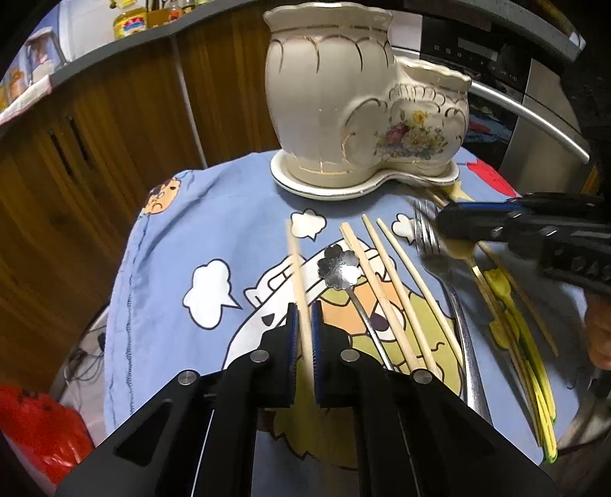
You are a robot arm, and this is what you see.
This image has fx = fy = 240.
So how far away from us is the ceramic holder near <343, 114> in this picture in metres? Around 0.119 meters.
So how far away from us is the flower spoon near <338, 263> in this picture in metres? Around 0.150 meters.
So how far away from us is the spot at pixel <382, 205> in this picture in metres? Around 0.190 meters.
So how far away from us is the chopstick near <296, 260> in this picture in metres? Around 0.157 meters.
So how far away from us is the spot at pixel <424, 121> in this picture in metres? Around 0.136 meters.
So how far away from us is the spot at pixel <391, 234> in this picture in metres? Around 0.169 meters.
